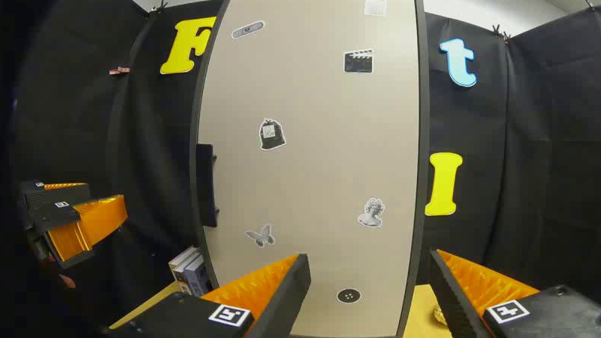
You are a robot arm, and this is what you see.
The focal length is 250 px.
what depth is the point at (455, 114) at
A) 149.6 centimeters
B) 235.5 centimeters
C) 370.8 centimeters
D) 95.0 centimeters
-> D
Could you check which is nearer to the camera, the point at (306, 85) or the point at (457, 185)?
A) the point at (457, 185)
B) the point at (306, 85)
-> B
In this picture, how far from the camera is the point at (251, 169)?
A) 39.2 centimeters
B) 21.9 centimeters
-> A
